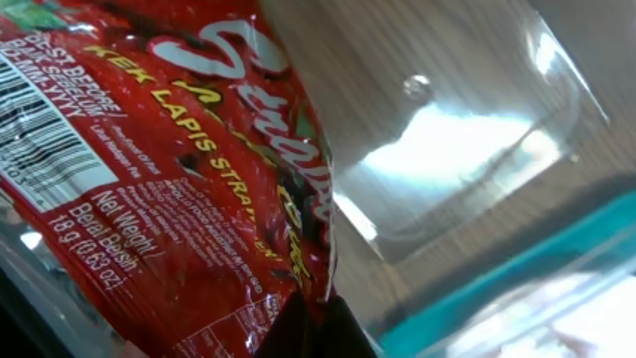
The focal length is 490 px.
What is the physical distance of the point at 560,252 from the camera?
11.38 inches

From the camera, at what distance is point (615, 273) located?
284 mm

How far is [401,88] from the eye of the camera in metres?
0.282

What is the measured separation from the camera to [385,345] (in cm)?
32.2

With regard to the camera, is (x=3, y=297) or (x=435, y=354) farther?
(x=3, y=297)

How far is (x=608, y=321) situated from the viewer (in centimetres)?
29.4

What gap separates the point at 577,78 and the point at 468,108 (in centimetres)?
6.3

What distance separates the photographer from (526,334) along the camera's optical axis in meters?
0.296

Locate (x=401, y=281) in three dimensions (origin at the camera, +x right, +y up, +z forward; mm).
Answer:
(53, -64, 313)

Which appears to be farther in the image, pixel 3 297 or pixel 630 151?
pixel 3 297

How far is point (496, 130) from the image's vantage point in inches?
11.17

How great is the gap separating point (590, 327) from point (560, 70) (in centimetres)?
15.4

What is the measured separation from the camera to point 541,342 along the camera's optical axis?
0.970ft

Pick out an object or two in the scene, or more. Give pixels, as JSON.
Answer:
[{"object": "red snack wrapper", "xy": [137, 130]}]

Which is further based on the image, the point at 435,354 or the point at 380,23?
the point at 435,354

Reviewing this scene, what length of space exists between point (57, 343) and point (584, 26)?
1.311ft

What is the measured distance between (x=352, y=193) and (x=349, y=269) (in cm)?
5.1

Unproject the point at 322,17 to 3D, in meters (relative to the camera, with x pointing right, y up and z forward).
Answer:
(0.003, 0.094, 0.276)
